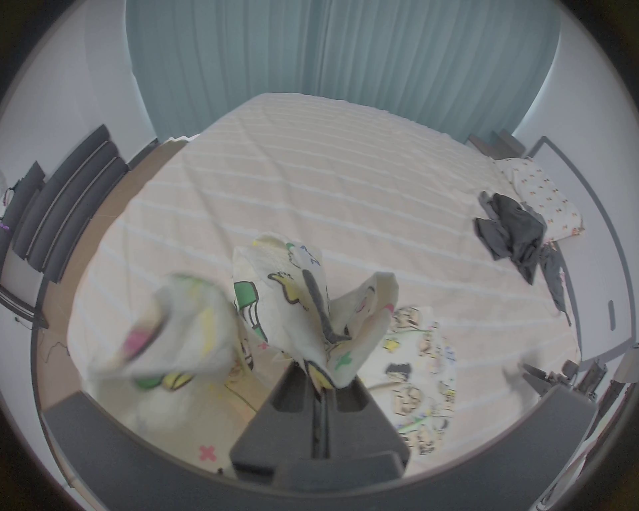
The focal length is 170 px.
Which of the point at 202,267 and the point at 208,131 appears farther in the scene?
the point at 208,131

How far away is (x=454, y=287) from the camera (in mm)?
292

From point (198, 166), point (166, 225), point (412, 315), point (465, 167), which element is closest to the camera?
point (412, 315)

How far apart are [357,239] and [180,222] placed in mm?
363

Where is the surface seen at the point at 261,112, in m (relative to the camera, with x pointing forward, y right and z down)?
(0.621, -0.256, -0.651)

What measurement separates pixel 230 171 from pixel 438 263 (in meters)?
0.53

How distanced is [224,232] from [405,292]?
0.34 metres

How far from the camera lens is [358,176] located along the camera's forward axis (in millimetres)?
422

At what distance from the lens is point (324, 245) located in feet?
1.00

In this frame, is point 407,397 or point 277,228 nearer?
point 407,397

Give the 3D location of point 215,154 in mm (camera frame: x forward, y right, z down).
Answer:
(425, -309, -302)

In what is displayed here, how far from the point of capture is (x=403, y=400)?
0.556 feet

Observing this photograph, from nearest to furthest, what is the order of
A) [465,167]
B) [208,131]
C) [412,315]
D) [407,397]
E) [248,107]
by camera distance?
[407,397] → [412,315] → [208,131] → [465,167] → [248,107]

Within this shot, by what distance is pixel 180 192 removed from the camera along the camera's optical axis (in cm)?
33.7

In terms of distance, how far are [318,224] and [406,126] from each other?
864mm

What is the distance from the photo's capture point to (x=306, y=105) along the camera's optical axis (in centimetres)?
70.5

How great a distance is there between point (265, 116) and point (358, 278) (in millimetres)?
756

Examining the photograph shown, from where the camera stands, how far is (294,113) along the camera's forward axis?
0.63m

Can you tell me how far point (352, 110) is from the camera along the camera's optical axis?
0.72m

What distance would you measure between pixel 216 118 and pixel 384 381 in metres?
1.96

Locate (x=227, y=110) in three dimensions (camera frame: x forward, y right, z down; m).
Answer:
(1.091, -0.778, -1.244)

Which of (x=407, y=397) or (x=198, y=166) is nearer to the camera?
(x=407, y=397)

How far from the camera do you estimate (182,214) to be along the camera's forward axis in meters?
0.31
